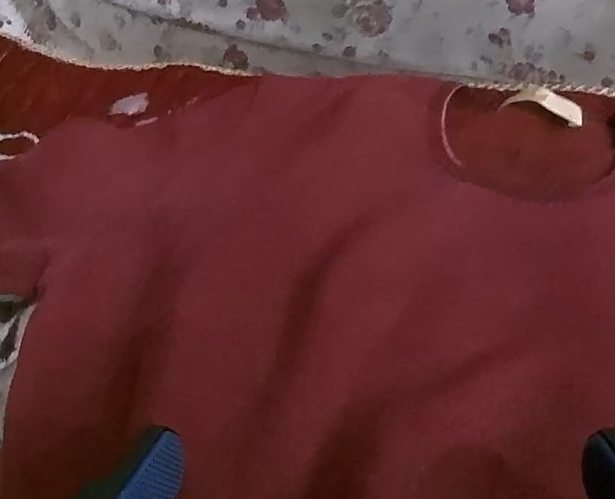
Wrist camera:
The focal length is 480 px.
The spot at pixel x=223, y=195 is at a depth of 0.203 meters.
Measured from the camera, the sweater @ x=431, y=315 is 0.148 meters away.
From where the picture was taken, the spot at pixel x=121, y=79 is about 0.384 meters away.
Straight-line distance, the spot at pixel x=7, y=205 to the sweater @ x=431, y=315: 0.226 meters.
